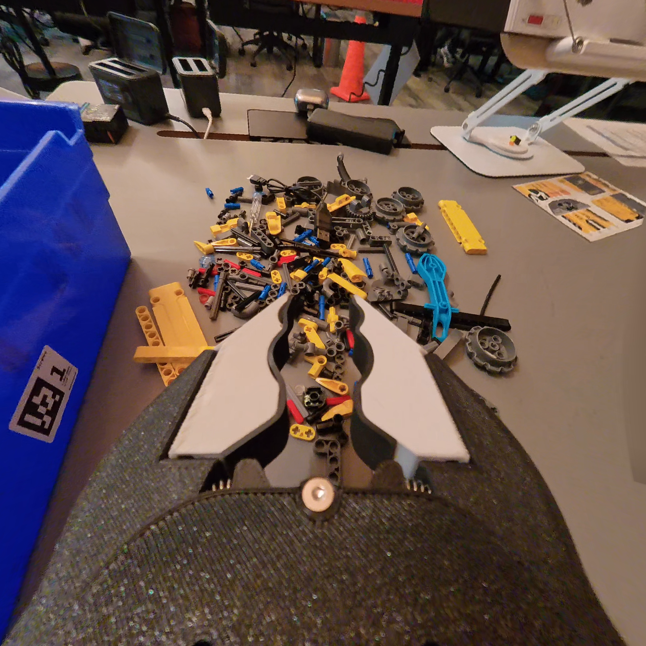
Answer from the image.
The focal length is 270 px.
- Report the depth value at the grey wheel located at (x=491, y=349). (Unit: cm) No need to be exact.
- It's roughly 21 cm from the lens.
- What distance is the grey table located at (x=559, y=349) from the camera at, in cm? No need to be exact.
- Estimated at 23 cm.
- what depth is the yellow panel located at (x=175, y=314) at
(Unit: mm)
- 195 mm, roughly.
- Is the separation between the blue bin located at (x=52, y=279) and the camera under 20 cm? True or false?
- true
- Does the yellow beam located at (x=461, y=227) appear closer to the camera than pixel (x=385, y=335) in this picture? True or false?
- false
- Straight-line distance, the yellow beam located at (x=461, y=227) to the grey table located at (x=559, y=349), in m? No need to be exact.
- Straight line: 0.16 m.
